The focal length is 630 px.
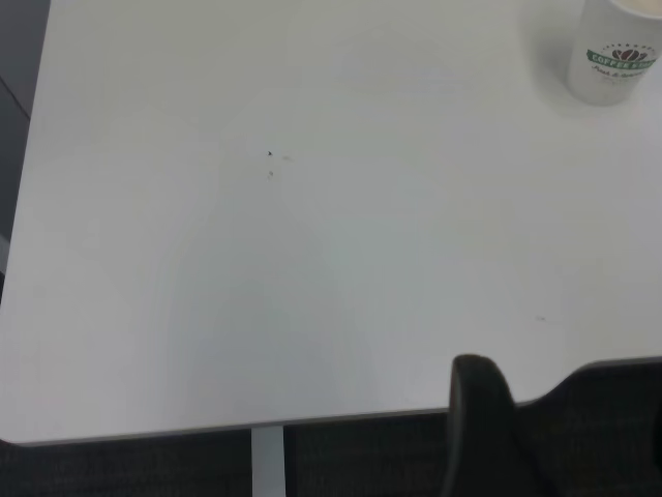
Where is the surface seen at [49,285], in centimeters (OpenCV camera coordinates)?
(-24.3, 2.5, 53.8)

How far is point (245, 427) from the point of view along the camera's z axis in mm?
491

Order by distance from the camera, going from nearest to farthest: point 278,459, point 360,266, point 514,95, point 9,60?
1. point 360,266
2. point 514,95
3. point 9,60
4. point 278,459

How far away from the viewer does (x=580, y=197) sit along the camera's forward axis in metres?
0.562

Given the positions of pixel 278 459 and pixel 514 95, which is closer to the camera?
pixel 514 95

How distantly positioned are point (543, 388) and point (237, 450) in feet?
3.746

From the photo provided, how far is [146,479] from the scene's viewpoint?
148.0 centimetres

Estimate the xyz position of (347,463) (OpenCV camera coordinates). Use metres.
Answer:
(0.021, 0.480, 1.472)

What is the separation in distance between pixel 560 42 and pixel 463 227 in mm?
233

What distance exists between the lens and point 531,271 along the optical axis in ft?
1.747

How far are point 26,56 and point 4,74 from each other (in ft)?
0.182

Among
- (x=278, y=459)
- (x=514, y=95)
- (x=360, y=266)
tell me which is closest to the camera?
(x=360, y=266)

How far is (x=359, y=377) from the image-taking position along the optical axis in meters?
0.498

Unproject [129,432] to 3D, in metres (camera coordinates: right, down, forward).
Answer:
(-0.158, 0.134, 0.484)

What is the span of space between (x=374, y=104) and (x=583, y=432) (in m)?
1.162

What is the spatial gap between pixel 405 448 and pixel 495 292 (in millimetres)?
1044

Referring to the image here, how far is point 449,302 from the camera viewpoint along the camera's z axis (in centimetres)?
52.3

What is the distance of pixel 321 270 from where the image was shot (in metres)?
0.538

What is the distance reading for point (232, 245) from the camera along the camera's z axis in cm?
55.0

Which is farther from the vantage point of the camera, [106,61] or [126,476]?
[126,476]

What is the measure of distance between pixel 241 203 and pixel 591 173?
1.031 feet

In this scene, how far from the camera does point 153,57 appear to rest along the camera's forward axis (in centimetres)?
64.4

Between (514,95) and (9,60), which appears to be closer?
(514,95)
